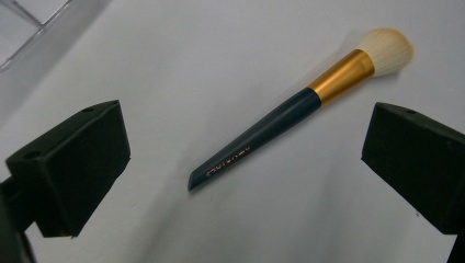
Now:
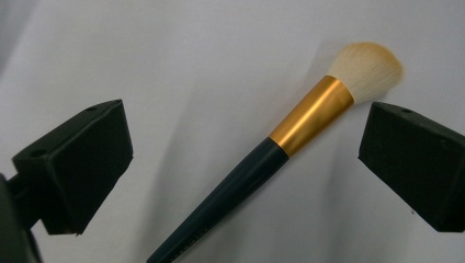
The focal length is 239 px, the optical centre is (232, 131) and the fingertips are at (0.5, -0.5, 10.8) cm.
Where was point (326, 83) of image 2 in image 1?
[353, 55]
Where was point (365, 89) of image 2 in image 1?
[384, 61]
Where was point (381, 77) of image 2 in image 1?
[396, 53]
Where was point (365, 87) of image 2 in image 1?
[384, 59]
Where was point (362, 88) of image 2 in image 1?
[382, 59]
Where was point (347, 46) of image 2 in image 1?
[371, 30]
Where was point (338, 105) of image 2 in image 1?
[362, 70]
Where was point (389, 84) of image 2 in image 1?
[403, 60]
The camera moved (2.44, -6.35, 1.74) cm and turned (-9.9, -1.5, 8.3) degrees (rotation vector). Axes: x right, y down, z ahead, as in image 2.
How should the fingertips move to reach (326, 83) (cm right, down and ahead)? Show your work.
Same point in image 1: (353, 55)
Lens distortion: small
Without the rotation = (353, 55) rotated by (9.9, 1.5, -8.3) degrees = (355, -14)
Disparity in y = -14 - 83 = -97 px
Pixels from centre = -14 - 131 = -145 px
Depth = (focal length * move down - pixels from centre * move ahead) / disparity = (239 * (-6.35) - (-145) * 1.74) / (-97) = (-1517.65 - (-252.3)) / (-97) = -1265.35 / (-97) = 13.0 cm
Right of the camera = (x - centre x) * depth / focal length = (326 - 232) * 13.0 / 239 = 5.1 cm
Down from the camera = (y - centre y) * depth / focal length = (83 - 131) * 13.0 / 239 = -2.6 cm
Offset = (right, down, depth) - fingertips = (5.1, -2.6, 13.0) - (0.5, -0.5, 10.8) = (4.6, -2.1, 2.2) cm
Between the fingers? no
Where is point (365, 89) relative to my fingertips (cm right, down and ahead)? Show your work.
Same point in image 1: (384, 61)
Lens distortion: small
Without the rotation = (384, 61) rotated by (9.9, 1.5, -8.3) degrees = (389, -13)
Disparity in y = -13 - 89 = -102 px
Pixels from centre = -13 - 131 = -144 px
Depth = (focal length * move down - pixels from centre * move ahead) / disparity = (239 * (-6.35) - (-144) * 1.74) / (-102) = (-1517.65 - (-250.56)) / (-102) = -1267.09 / (-102) = 12.4 cm
Right of the camera = (x - centre x) * depth / focal length = (365 - 232) * 12.4 / 239 = 6.9 cm
Down from the camera = (y - centre y) * depth / focal length = (89 - 131) * 12.4 / 239 = -2.2 cm
Offset = (right, down, depth) - fingertips = (6.9, -2.2, 12.4) - (0.5, -0.5, 10.8) = (6.4, -1.7, 1.6) cm
Between the fingers? no
